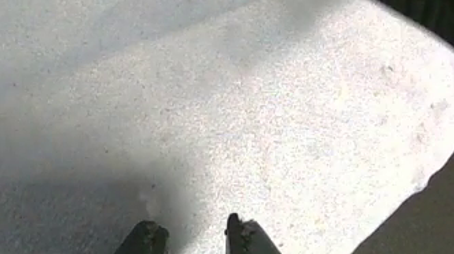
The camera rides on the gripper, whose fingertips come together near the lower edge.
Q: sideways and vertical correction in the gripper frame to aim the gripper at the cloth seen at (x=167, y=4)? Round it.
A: left by 0.01 meters / up by 0.04 meters
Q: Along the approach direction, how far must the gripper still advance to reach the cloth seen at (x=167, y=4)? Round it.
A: 0.02 meters
